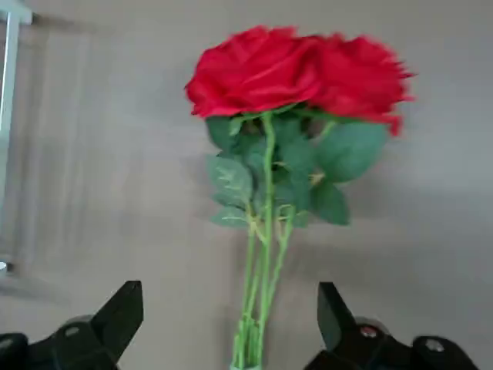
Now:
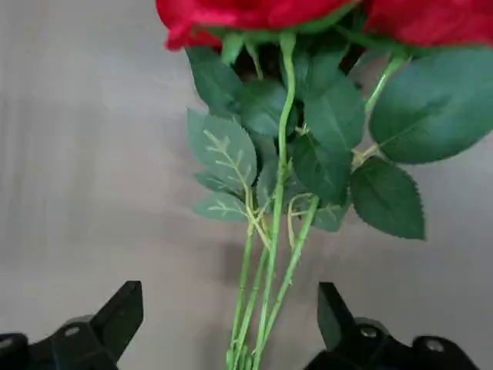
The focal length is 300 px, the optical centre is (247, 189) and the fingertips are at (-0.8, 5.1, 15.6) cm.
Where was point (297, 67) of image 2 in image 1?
[275, 126]
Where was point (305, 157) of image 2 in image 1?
[283, 180]
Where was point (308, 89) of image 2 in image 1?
[282, 138]
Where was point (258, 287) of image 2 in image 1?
[259, 273]
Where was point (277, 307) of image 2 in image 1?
[273, 283]
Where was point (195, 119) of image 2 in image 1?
[211, 160]
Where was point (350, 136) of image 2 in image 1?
[307, 166]
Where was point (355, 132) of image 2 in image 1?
[310, 165]
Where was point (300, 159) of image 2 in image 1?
[281, 181]
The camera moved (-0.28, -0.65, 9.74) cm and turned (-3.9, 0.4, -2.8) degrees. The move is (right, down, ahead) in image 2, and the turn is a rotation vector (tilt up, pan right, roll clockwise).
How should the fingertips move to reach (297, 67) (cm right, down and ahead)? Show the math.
In image 1: (275, 126)
Lens distortion: small
With the camera's turn undone = (275, 126) rotated by (3.9, -0.4, 2.8) degrees = (277, 106)
Parallax in y = 106 - 67 = 39 px
Pixels from centre = 106 - 189 = -83 px
Depth = (focal length * move down - pixels from centre * move ahead) / parallax = (300 * (-0.65) - (-83) * 9.74) / 39 = (-195 - (-808.42)) / 39 = 613.42 / 39 = 15.7 cm
Right of the camera = (x - centre x) * depth / focal length = (297 - 247) * 15.7 / 300 = 2.6 cm
Down from the camera = (y - centre y) * depth / focal length = (67 - 189) * 15.7 / 300 = -6.4 cm
Offset = (right, down, depth) - fingertips = (2.6, -6.4, 15.7) - (-0.8, 5.1, 15.6) = (3.4, -11.5, 0.1) cm
Between the fingers? no
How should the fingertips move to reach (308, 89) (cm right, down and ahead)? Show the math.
In image 1: (282, 138)
Lens distortion: small
With the camera's turn undone = (282, 138) rotated by (3.9, -0.4, 2.8) degrees = (283, 119)
Parallax in y = 119 - 89 = 30 px
Pixels from centre = 119 - 189 = -70 px
Depth = (focal length * move down - pixels from centre * move ahead) / parallax = (300 * (-0.65) - (-70) * 9.74) / 30 = (-195 - (-681.8)) / 30 = 486.8 / 30 = 16.2 cm
Right of the camera = (x - centre x) * depth / focal length = (308 - 247) * 16.2 / 300 = 3.3 cm
Down from the camera = (y - centre y) * depth / focal length = (89 - 189) * 16.2 / 300 = -5.4 cm
Offset = (right, down, depth) - fingertips = (3.3, -5.4, 16.2) - (-0.8, 5.1, 15.6) = (4.1, -10.5, 0.6) cm
Between the fingers? no
